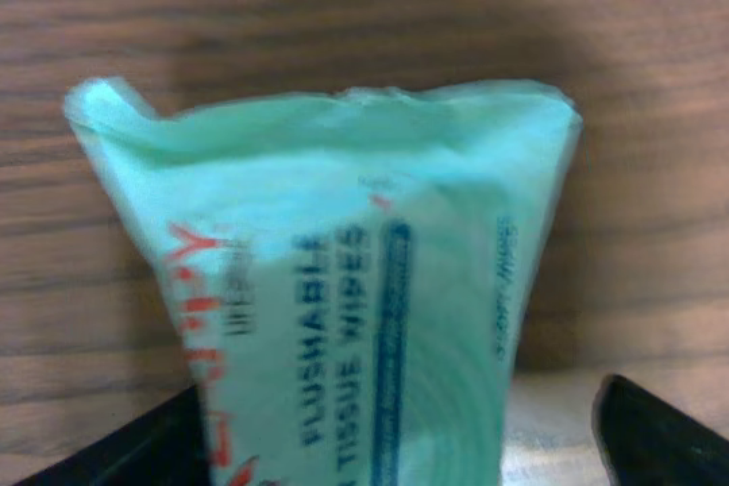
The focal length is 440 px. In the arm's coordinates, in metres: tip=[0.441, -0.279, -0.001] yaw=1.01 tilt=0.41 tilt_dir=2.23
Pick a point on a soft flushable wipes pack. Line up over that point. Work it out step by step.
Soft flushable wipes pack: pixel (336, 216)
Spot straight below the gripper: (408, 398)
Gap right in the picture ≈ -0.014 m
Gap up in the picture ≈ 0.040 m
Picture right, in the arm's axes = (cos(yaw), sin(yaw)) = (cos(1.01), sin(1.01)) = (0.532, 0.847)
Picture up, in the arm's axes = (-sin(yaw), cos(yaw)) = (-0.847, 0.532)
Move = gap right × picture right + gap up × picture up = -0.014 × (0.532, 0.847) + 0.040 × (-0.847, 0.532) = (-0.041, 0.009) m
Target = tip + move = (0.441, -0.279) + (-0.041, 0.009) = (0.400, -0.270) m
Distance to move = √((-0.041)² + 0.009²) = 0.042 m
Lined up before moving (within 0.02 m)? 0.042 ≥ 0.02, so no
